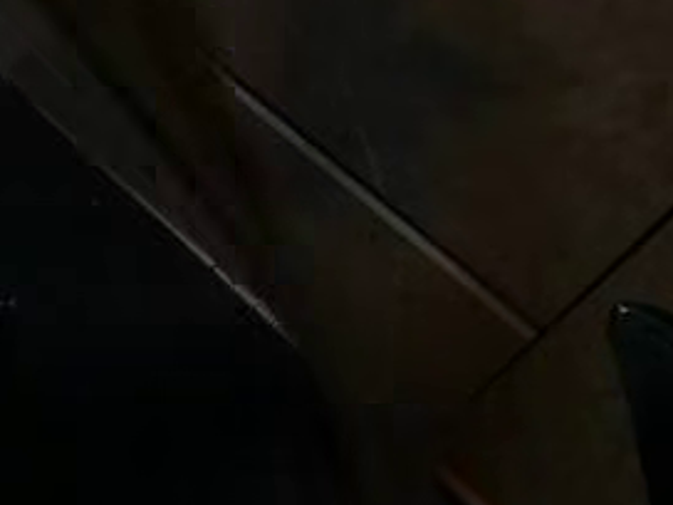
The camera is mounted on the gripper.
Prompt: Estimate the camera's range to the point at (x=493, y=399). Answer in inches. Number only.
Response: 21.3

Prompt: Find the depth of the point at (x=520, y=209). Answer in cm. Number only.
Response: 39.0

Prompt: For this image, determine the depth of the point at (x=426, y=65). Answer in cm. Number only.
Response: 36.3

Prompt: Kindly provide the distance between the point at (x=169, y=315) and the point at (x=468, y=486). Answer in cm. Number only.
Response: 26.1

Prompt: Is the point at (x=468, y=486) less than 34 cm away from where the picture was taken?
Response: Nope

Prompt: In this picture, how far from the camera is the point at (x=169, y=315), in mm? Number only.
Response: 782

